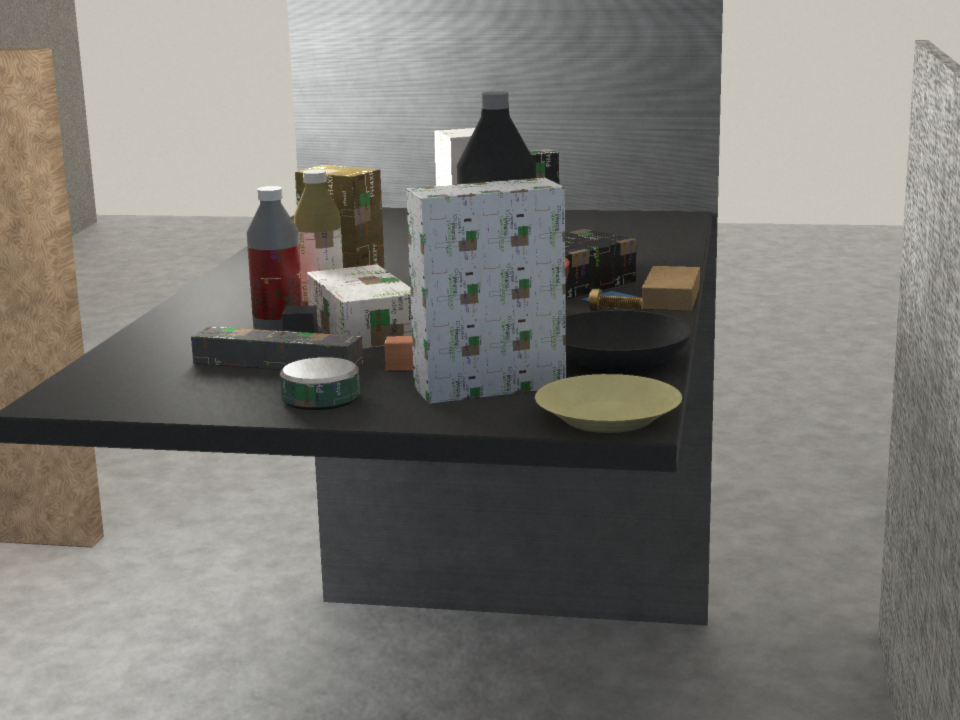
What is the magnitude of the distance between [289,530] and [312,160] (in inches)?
37.48

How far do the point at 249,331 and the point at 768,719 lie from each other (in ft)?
3.930

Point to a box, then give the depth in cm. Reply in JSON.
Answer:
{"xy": [671, 288], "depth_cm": 188.8}

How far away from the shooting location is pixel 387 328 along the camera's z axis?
1.765 meters

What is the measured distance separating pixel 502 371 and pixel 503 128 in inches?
10.41

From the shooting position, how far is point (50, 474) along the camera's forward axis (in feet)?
10.182

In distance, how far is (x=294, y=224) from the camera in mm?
1836

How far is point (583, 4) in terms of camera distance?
8.016 feet

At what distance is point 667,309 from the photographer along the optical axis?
6.224 ft

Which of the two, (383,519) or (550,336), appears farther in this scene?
(383,519)

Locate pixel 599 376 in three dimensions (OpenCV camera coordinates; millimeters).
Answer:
(128, 18, 1562)

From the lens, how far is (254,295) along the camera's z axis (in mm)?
1842

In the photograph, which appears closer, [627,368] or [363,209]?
[627,368]

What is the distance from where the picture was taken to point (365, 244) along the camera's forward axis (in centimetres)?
197.6

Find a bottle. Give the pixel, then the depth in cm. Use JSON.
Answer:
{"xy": [317, 228], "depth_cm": 188.9}

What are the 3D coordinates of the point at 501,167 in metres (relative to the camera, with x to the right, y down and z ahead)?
(0.023, -0.208, 1.577)

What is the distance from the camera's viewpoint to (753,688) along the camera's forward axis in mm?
2512

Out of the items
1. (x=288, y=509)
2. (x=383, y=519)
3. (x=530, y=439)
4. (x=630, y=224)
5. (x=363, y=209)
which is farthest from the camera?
(x=288, y=509)

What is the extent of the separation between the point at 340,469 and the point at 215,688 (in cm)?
47.2
